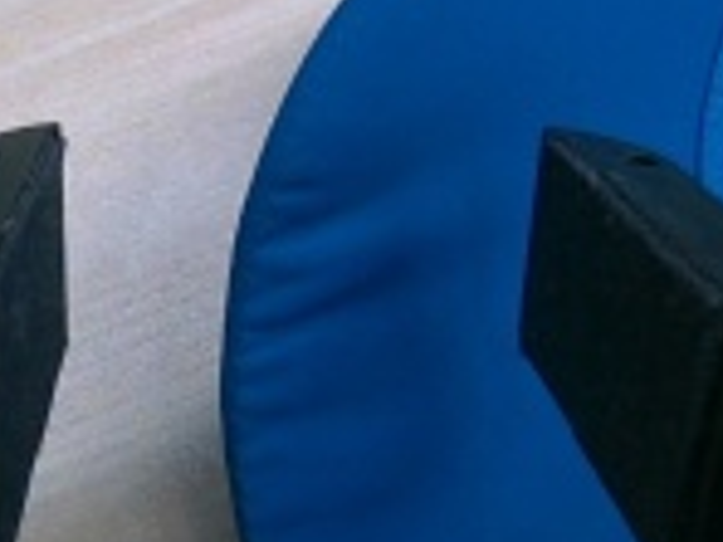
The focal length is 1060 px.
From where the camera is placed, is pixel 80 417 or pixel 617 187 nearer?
pixel 617 187

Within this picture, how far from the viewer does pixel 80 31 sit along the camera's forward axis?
0.510 feet

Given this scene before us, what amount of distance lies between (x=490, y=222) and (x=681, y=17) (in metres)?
0.04

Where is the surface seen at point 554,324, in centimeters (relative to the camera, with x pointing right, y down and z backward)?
(1.7, 0.5, -10.2)

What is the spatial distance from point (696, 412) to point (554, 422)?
38 mm

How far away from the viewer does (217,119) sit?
0.503ft

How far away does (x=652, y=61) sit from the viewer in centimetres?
13.6

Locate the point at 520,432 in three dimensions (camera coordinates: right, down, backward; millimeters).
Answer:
(16, 17, -117)

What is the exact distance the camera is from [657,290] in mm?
84

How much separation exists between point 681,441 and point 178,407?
0.07 meters

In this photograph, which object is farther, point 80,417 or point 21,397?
point 80,417

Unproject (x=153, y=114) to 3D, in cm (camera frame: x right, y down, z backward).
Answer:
(-3.1, -2.3, -15.2)

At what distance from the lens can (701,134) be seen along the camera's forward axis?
0.469ft

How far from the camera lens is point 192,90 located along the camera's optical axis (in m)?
0.15

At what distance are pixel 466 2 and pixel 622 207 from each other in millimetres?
39

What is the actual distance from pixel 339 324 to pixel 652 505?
3.9cm

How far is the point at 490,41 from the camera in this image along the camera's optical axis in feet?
0.40

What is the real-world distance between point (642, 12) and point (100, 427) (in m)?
0.08

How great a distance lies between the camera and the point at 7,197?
8.6cm

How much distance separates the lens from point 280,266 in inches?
4.32
